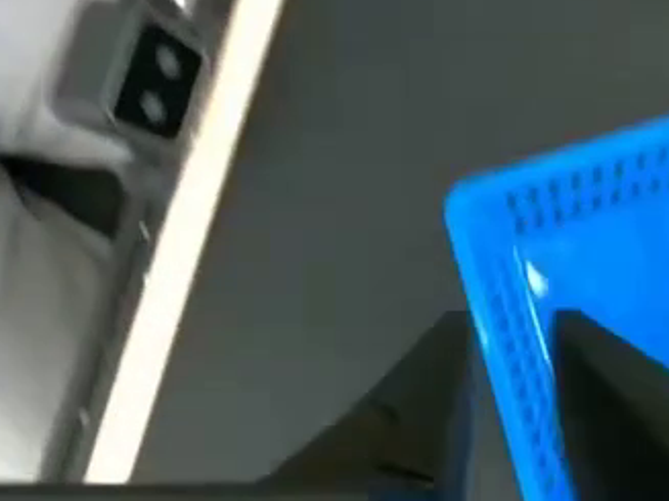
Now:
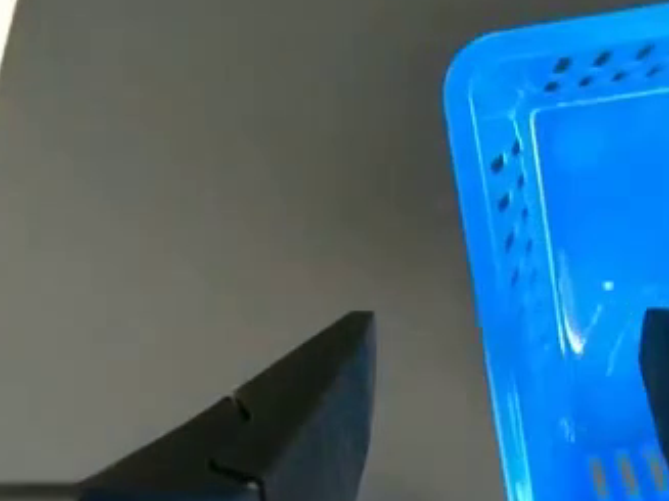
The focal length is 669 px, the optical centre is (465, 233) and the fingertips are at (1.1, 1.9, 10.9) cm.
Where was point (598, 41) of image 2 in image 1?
[541, 175]
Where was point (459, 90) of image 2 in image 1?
[456, 218]
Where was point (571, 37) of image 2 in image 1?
[526, 177]
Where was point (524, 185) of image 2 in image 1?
[517, 297]
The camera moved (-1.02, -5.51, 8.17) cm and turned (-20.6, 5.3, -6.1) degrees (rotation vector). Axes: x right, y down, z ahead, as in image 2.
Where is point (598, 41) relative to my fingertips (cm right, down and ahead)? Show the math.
Match in image 1: (541, 175)
Lens distortion: small
Without the rotation = (541, 175) rotated by (20.6, -5.3, 6.1) degrees = (503, -79)
Disparity in y = -79 − 41 = -120 px
Pixels from centre = -79 − 233 = -312 px
Depth = (focal length × move down − pixels from centre × move ahead) / disparity = (669 × (-5.51) − (-312) × 8.17) / (-120) = (-3686.19 − (-2549.04)) / (-120) = -1137.15 / (-120) = 9.5 cm
Right of the camera = (x − centre x) × depth / focal length = (598 − 465) × 9.5 / 669 = 1.9 cm
Down from the camera = (y − centre y) × depth / focal length = (41 − 233) × 9.5 / 669 = -2.7 cm
From the fingertips = (right, down, depth) − fingertips = (1.9, -2.7, 9.5) − (1.1, 1.9, 10.9) = (0.8, -4.6, -1.4) cm
Between the fingers? no
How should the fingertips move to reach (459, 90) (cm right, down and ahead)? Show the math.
Match in image 1: (456, 218)
Lens distortion: small
Without the rotation = (456, 218) rotated by (20.6, -5.3, 6.1) degrees = (406, -41)
Disparity in y = -41 − 90 = -131 px
Pixels from centre = -41 − 233 = -274 px
Depth = (focal length × move down − pixels from centre × move ahead) / disparity = (669 × (-5.51) − (-274) × 8.17) / (-131) = (-3686.19 − (-2238.58)) / (-131) = -1447.61 / (-131) = 11.1 cm
Right of the camera = (x − centre x) × depth / focal length = (459 − 465) × 11.1 / 669 = -0.1 cm
Down from the camera = (y − centre y) × depth / focal length = (90 − 233) × 11.1 / 669 = -2.4 cm
From the fingertips = (right, down, depth) − fingertips = (-0.1, -2.4, 11.1) − (1.1, 1.9, 10.9) = (-1.2, -4.3, 0.2) cm
Between the fingers? no
